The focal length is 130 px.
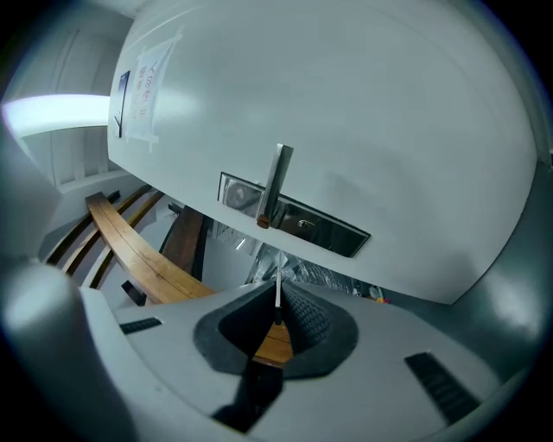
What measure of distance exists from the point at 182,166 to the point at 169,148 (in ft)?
0.226

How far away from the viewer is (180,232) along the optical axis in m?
0.846

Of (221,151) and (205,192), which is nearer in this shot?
(221,151)

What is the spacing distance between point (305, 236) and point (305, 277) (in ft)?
2.332

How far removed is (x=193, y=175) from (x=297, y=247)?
302 mm

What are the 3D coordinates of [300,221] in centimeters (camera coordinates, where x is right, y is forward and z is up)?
(4.5, 25.7, -0.3)

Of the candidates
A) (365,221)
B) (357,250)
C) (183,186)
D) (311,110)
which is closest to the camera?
(311,110)

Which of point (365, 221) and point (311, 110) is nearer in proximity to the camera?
point (311, 110)

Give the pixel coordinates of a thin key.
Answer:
(278, 292)

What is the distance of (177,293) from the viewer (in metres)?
0.366

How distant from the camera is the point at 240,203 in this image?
0.273m

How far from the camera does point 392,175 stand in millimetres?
173

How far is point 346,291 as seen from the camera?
837 mm

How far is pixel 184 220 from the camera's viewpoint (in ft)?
3.137

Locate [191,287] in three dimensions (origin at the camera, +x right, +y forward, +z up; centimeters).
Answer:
(-33.1, 41.5, -25.7)

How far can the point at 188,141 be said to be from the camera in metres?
0.238

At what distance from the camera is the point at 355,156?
18.0 centimetres

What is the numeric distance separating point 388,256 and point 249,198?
339mm
